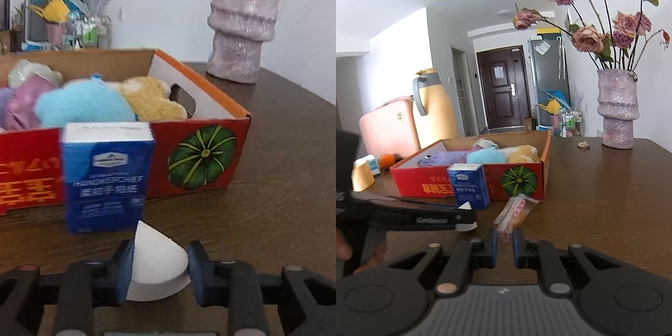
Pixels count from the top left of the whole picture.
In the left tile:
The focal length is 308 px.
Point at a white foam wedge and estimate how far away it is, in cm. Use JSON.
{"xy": [158, 259], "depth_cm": 15.3}
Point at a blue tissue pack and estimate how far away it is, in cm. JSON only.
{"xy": [107, 178], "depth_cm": 18.1}
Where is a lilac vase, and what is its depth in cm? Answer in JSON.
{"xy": [242, 22], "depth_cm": 49.8}
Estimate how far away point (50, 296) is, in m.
0.09
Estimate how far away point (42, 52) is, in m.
0.35
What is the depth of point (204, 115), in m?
0.29
